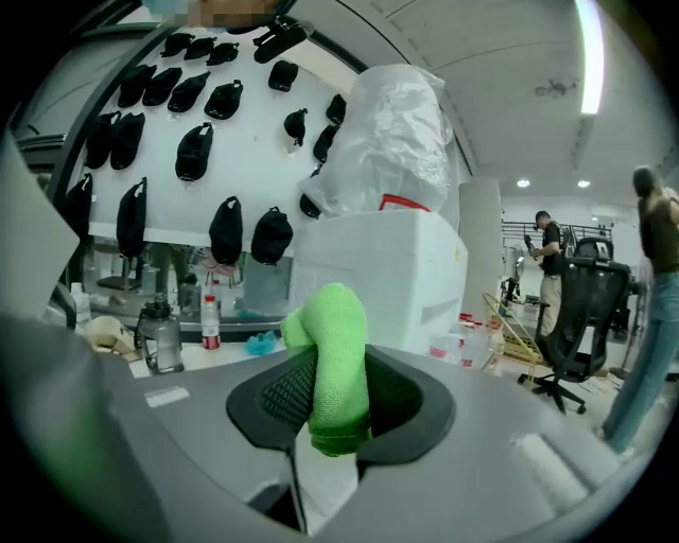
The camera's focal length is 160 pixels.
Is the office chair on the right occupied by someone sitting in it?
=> No, nobody is sitting in the chair.
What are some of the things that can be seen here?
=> Green cloth item, bottles, white box, clear plastic, hanging black items, office chair, people.
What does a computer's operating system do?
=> It manages the computer's hardware and lets other programs run on it.
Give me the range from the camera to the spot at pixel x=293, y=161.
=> Somewhere near 705 millimetres.
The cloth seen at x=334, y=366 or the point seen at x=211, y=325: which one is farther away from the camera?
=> It's the point seen at x=211, y=325.
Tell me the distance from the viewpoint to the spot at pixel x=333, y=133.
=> Somewhere near 715 millimetres.
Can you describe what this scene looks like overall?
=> A gripper is holding a soft green item above a grey surface in a bright indoor workspace. Many black items hang on a pale wall panel to the left, and a white box with clear plastic on top stands behind the gripper. Two people and a black office chair are visible on the right.
